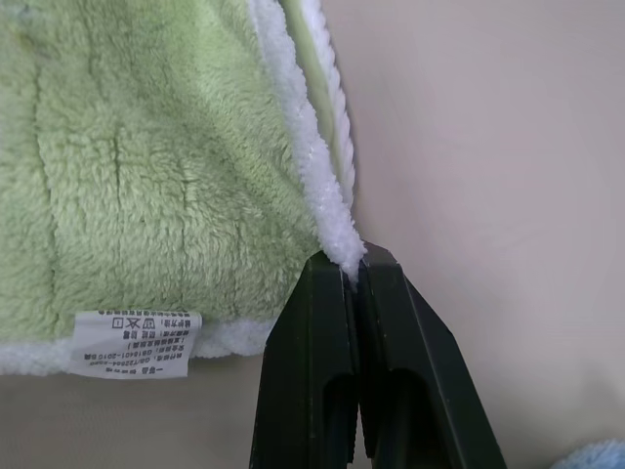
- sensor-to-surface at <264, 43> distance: 101 millimetres
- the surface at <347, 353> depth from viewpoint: 61 millimetres
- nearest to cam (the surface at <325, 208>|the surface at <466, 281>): the surface at <325, 208>
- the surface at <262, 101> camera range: 101 millimetres
